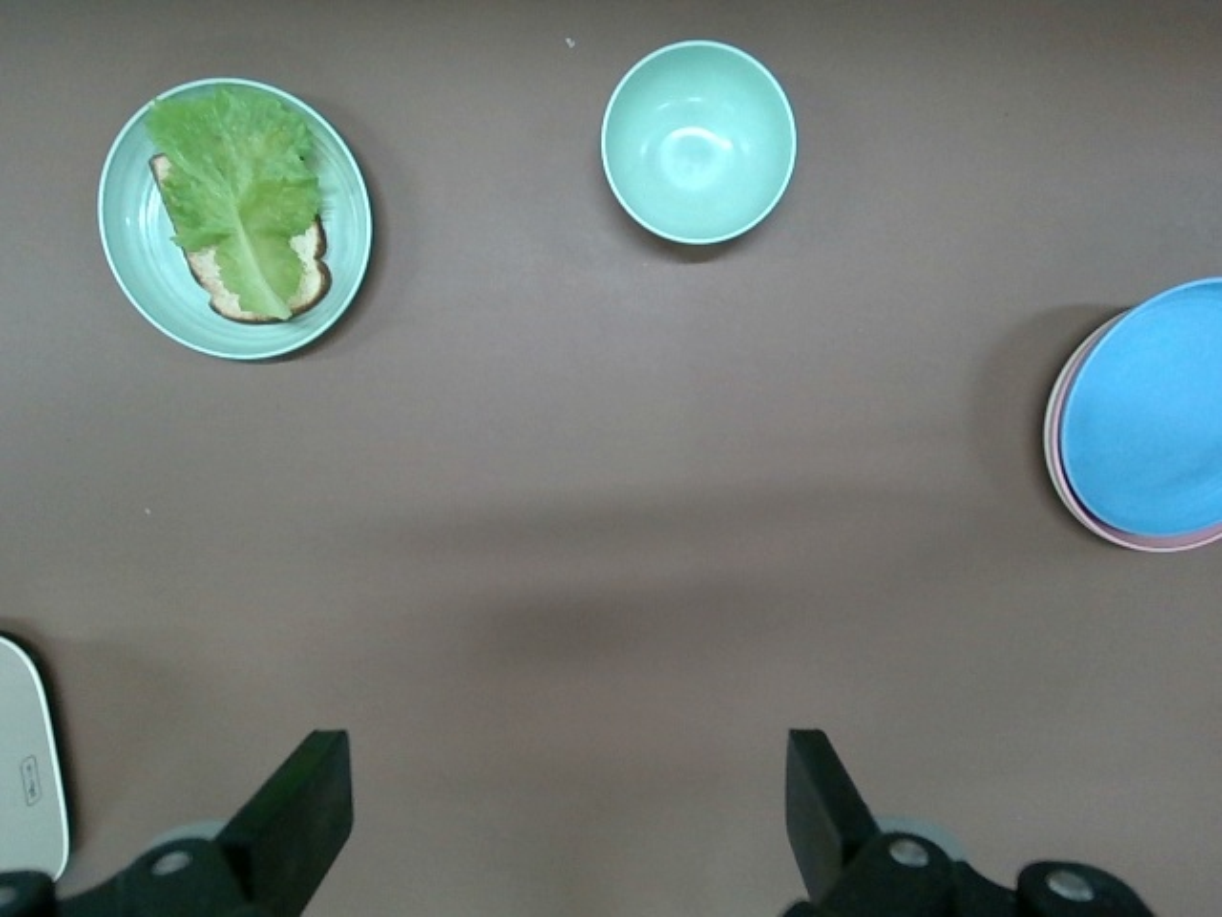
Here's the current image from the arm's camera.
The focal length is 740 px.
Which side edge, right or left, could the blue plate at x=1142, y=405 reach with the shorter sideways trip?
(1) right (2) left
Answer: 1
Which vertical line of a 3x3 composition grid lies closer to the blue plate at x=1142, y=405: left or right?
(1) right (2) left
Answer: 1
